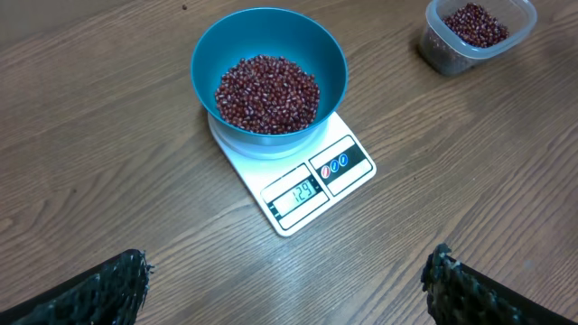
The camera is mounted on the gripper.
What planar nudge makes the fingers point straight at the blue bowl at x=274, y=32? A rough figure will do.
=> left 2 cm, then up 6 cm
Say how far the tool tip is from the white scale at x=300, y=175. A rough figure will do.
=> roughly 26 cm
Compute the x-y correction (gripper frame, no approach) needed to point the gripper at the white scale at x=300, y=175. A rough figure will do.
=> right 1 cm, then down 10 cm
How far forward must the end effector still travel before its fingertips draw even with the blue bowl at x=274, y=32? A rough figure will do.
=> roughly 32 cm
